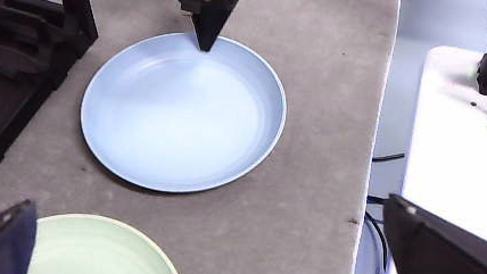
I'm aiming for the blue plate at (181, 115): left or right from here?

Left.

In gripper-forward terms, how far away is the blue plate at (181, 115) from the tips, in centimeters?

37.4 centimetres.

